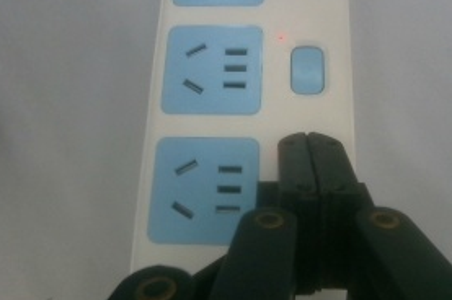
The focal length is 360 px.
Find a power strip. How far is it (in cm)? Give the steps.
Position in the image: (253, 77)
Edges: (149, 107), (351, 107)
Size in pixels = 351 - 149 = 202 px
Real size ≈ 6.9 cm
Distance from the camera = focal length * real size / size in pixels = 360 * 6.9 / 202 = 12.3 cm
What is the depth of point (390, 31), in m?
0.159
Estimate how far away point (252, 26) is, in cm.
12.8
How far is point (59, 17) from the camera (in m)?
0.164
